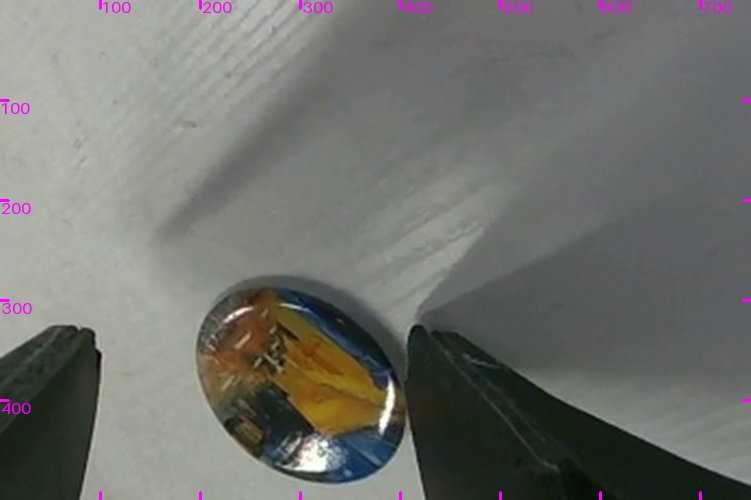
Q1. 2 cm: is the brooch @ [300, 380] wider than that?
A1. yes

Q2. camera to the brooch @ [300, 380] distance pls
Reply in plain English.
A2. Close to 16.0 cm.

